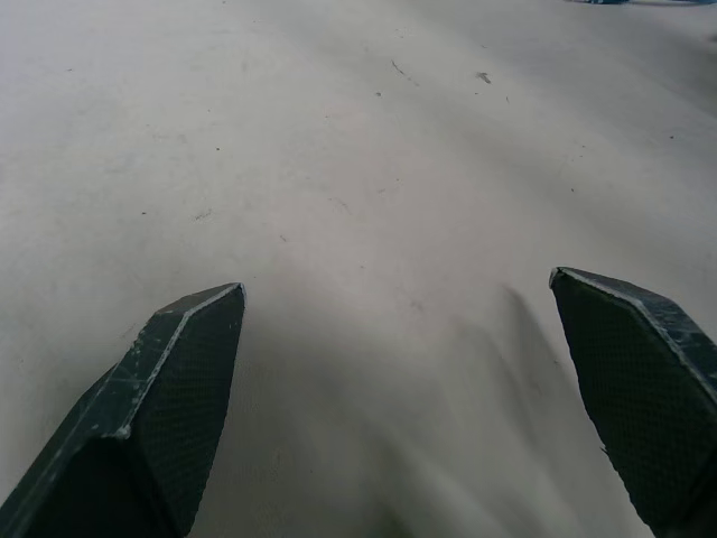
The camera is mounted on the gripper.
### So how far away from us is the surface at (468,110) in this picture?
167 millimeters

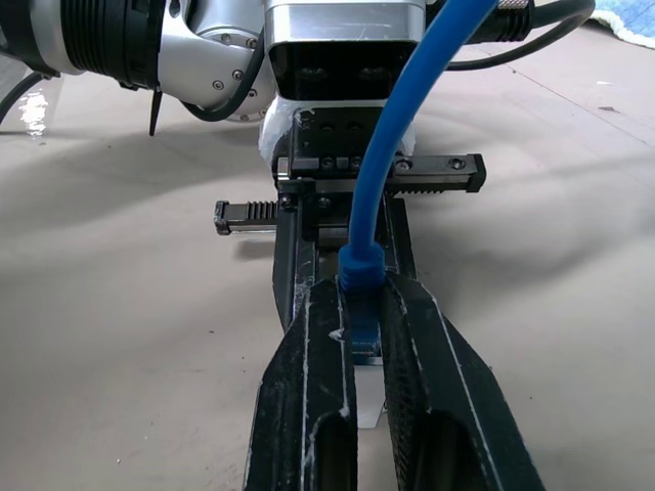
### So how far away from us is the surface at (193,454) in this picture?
118 millimeters

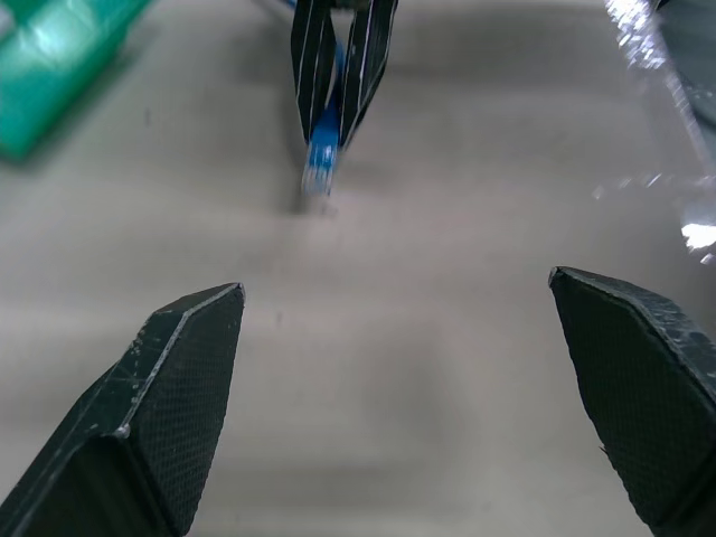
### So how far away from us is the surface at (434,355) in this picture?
140 millimeters

